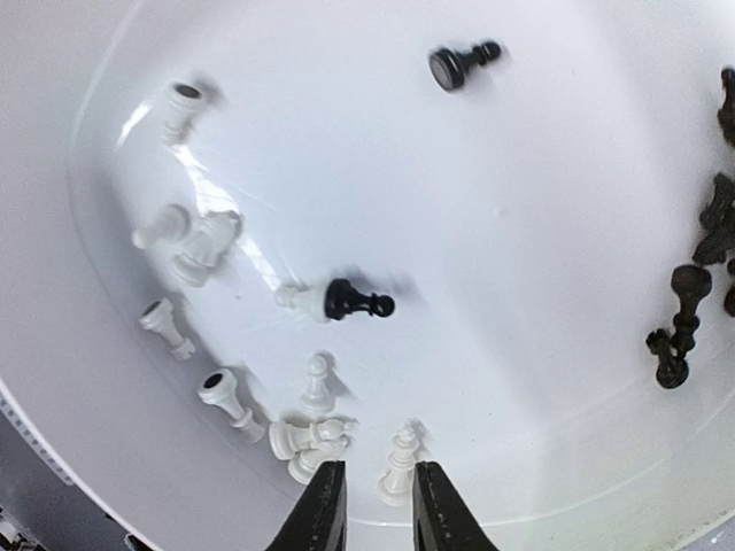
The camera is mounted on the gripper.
Which way is the white pawn seen at column 394, row 487 from the hand, and how far along each of the hand's axes in mm? Just the number. Use signs: + is left and up and forward.
=> [-9, -87, 59]
Which way is the black pawn seen at column 342, row 301 from the hand, and how far along each of the hand's axes in mm? Just the number. Count left and up and forward as positive.
=> [13, 22, 60]
